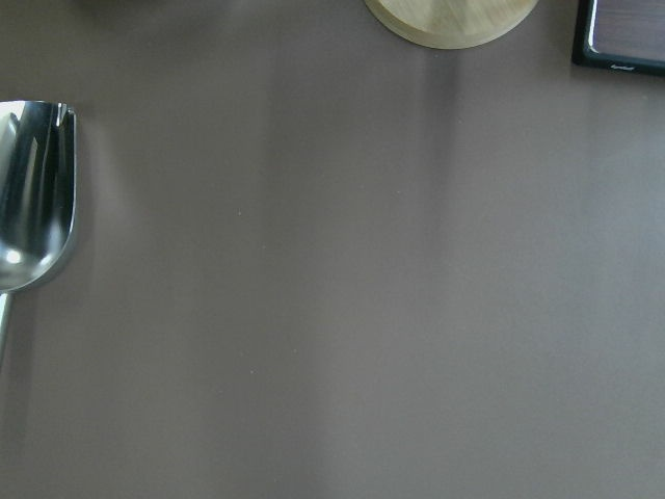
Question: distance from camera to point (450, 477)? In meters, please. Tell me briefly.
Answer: Seen from the camera, point (450, 477) lies at a depth of 0.360 m.

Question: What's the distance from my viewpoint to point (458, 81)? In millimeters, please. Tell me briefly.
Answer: In camera coordinates, point (458, 81) has a depth of 356 mm.

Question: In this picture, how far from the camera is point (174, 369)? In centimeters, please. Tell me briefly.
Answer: Looking through the camera, point (174, 369) is about 36.7 cm away.

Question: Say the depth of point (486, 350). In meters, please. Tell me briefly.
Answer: The distance between the lens and point (486, 350) is 0.358 m.

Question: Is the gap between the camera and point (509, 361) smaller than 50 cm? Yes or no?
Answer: yes

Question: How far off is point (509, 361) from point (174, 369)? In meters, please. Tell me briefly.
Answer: The actual distance between point (174, 369) and point (509, 361) is close to 0.253 m.

